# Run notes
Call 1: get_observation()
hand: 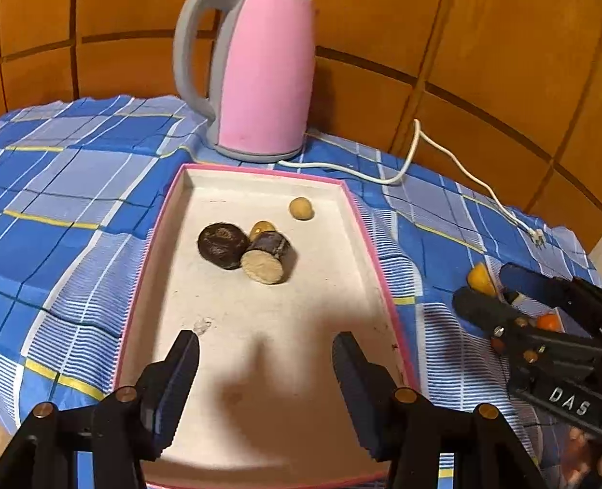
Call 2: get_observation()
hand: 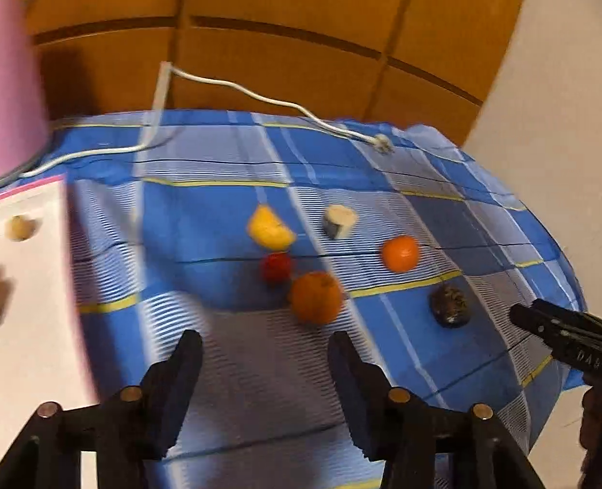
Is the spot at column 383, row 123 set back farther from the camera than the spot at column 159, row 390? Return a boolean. True
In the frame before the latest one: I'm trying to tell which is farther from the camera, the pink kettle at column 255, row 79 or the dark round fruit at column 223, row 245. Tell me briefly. The pink kettle.
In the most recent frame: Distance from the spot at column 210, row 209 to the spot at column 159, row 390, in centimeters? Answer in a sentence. It comes to 22.3 centimetres.
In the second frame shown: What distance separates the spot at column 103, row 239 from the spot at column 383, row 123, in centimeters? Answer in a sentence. It comes to 59.2 centimetres.
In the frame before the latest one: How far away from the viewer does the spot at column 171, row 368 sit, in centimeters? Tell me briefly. Close to 8.2 centimetres.
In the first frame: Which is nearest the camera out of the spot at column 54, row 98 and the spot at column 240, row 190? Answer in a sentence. The spot at column 240, row 190 is closest.
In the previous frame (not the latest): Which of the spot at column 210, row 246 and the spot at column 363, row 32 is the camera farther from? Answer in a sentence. The spot at column 363, row 32 is further away.
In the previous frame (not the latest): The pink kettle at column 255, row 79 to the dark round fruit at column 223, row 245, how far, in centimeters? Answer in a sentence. That's roughly 21.4 centimetres.
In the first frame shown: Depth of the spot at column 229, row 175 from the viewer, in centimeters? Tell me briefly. Estimated at 31.4 centimetres.
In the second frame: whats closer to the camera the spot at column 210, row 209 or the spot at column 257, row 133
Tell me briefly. The spot at column 210, row 209.
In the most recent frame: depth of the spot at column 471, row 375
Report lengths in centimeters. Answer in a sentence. It's roughly 21.6 centimetres from the lens.
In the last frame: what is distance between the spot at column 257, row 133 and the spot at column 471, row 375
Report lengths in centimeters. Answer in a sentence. I'd say 40.4 centimetres.
